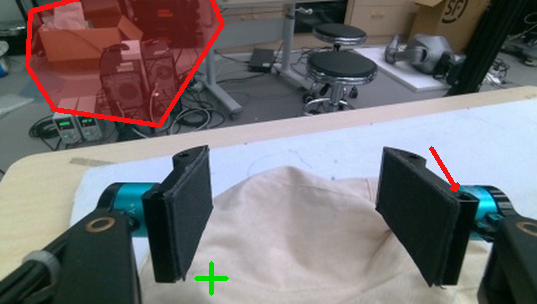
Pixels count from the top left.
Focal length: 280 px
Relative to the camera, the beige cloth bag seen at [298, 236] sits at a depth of 24 centimetres.
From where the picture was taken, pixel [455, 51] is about 263 centimetres away.
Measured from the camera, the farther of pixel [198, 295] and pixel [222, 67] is pixel [222, 67].
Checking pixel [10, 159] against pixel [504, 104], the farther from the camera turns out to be pixel [10, 159].
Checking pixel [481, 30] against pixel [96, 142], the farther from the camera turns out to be pixel [96, 142].
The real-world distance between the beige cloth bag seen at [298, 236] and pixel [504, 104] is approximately 52 centimetres.
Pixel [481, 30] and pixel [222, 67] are 167 centimetres apart.
